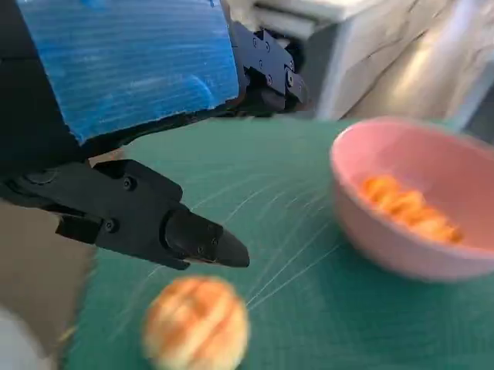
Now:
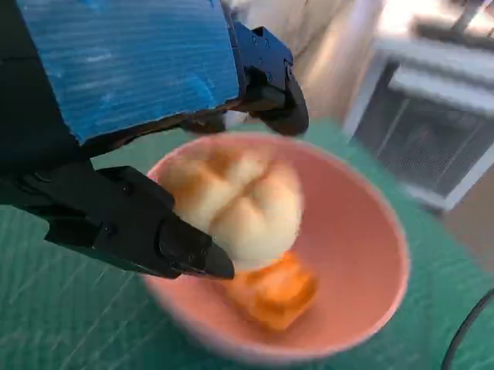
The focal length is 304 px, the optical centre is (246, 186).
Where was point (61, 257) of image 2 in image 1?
[243, 202]
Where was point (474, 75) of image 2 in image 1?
out of view
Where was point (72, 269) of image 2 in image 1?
[252, 210]
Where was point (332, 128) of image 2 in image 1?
[444, 126]
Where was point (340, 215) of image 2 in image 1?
[472, 190]
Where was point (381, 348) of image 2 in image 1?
out of view
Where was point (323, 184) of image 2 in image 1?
[456, 164]
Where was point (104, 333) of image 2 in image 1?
[284, 254]
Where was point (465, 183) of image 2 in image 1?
out of view
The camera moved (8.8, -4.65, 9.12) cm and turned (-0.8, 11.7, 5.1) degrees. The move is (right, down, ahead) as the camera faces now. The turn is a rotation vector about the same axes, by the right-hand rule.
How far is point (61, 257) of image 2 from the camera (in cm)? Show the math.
In image 1: (243, 202)
Lens distortion: small
With the camera's turn undone = (243, 202) rotated by (0.8, -11.7, -5.1) degrees = (181, 201)
Parallax in x = 181 − 61 = 120 px
Pixels from centre = 181 − 246 = -65 px
Depth = (focal length × move right − pixels from centre × move ahead) / parallax = (304 × 8.8 − (-65) × 9.12) / 120 = (2675.2 − (-592.8)) / 120 = 3268 / 120 = 27.2 cm
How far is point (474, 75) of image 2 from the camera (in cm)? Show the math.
In image 1: out of view, so can't triangulate
Depth ≈ 81.2 cm
